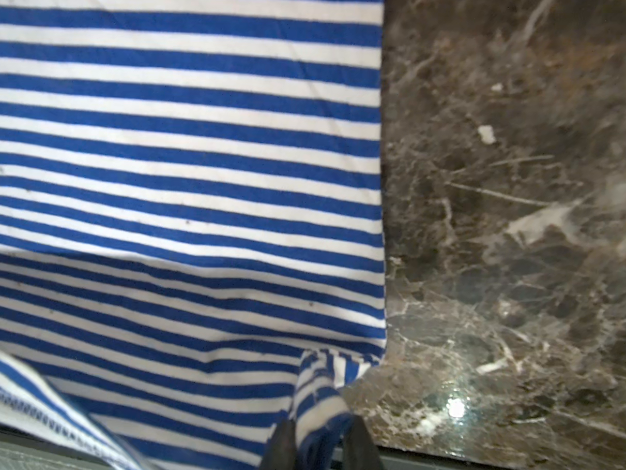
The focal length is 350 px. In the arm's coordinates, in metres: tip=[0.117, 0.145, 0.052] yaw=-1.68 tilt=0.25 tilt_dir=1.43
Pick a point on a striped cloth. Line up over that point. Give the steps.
Striped cloth: at (106, 248)
Spot straight below the gripper: (349, 333)
Gap right in the picture: about -0.102 m
Gap up in the picture: about 0.021 m
Picture right, in the arm's axes = (cos(yaw), sin(yaw)) = (cos(-1.68), sin(-1.68)) = (-0.109, -0.994)
Picture up, in the arm's axes = (-sin(yaw), cos(yaw)) = (0.994, -0.109)
Move = gap right * picture right + gap up * picture up = -0.102 * (-0.109, -0.994) + 0.021 * (0.994, -0.109) = (0.032, 0.099) m
New position = tip + move = (0.117, 0.145) + (0.032, 0.099) = (0.149, 0.244) m
Distance to move = sqrt(0.032^2 + 0.099^2) = 0.104 m
Already lined up (within 0.02 m)? 0.104 >= 0.02, so no
